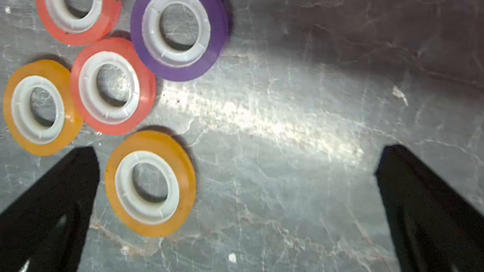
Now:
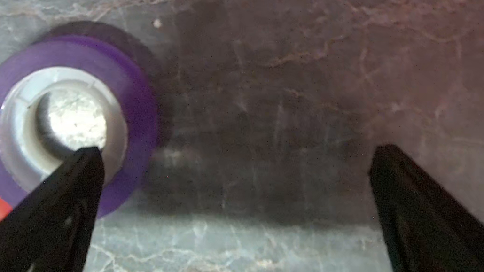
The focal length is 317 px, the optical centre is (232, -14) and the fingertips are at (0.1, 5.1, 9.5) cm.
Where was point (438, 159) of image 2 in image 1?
[418, 85]
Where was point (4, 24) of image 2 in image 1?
out of view
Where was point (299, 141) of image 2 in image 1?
[320, 58]
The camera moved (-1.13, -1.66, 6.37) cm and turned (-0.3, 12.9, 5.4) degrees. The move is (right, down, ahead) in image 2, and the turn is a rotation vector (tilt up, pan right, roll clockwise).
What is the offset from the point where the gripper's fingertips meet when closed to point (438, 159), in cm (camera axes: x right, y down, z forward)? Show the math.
Match in image 1: (418, 85)
Lens distortion: small
Corrected for the turn = (418, 85) rotated by (0.3, -12.9, -5.4) degrees = (339, 61)
Disparity in x = 339 - 438 = -99 px
Pixels from centre = 339 - 232 = 107 px
Depth = (focal length * move right - pixels from centre * move ahead) / disparity = (317 * (-1.13) - 107 * 6.37) / (-99) = (-358.21 - 681.59) / (-99) = -1039.8 / (-99) = 10.5 cm
Right of the camera: about 6.8 cm
Down from the camera: about 5.4 cm
From the fingertips = (right, down, depth) - fingertips = (6.8, 5.4, 10.5) - (0.1, 5.1, 9.5) = (6.7, 0.3, 1.0) cm
Between the fingers? no
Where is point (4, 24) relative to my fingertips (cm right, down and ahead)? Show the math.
Match in image 1: out of view, so can't triangulate
Depth by eye: about 10.2 cm
Right of the camera = (x - centre x) * depth / focal length = (4 - 232) * 10.2 / 317 = -7.3 cm
Down from the camera = (y - centre y) * depth / focal length = (24 - (-14)) * 10.2 / 317 = 1.2 cm
From the fingertips = (right, down, depth) - fingertips = (-7.3, 1.2, 10.2) - (0.1, 5.1, 9.5) = (-7.4, -3.9, 0.7) cm
Between the fingers? no
